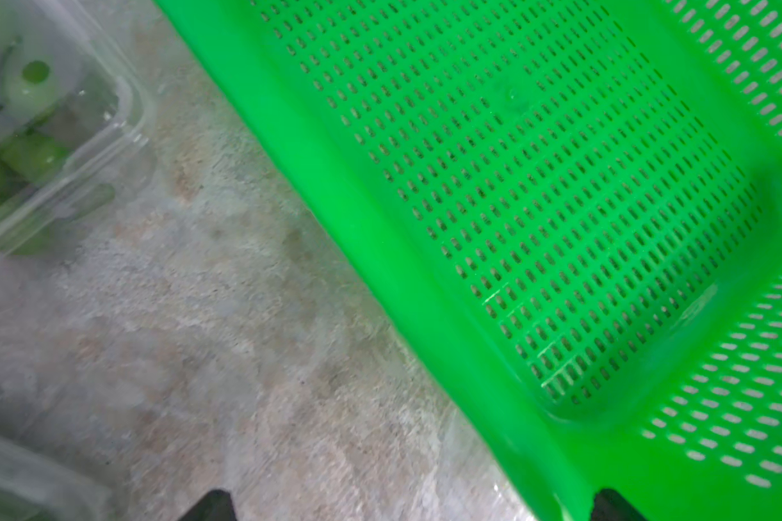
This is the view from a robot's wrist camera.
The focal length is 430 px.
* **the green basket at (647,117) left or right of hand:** right
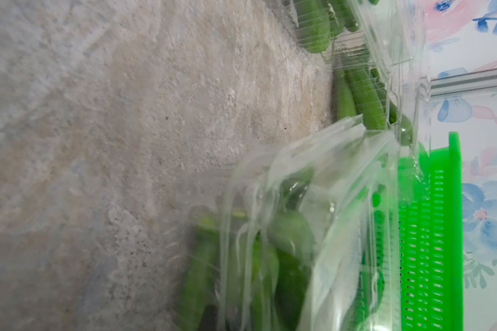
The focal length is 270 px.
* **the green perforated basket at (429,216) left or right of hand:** right
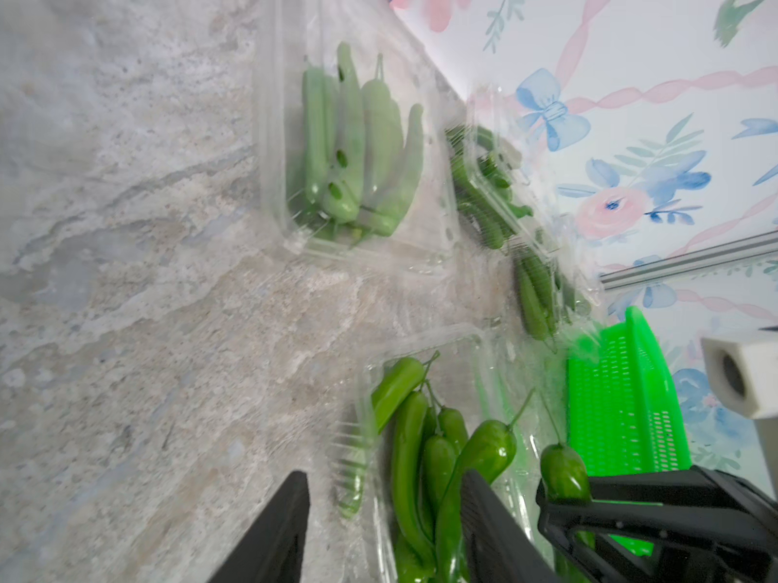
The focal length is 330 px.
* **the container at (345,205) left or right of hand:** left
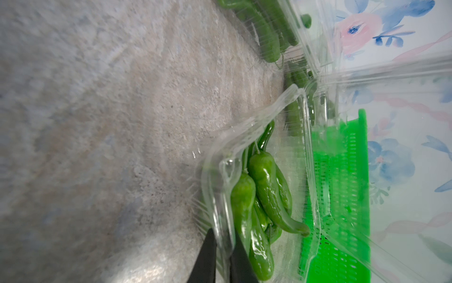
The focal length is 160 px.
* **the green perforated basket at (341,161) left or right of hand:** right
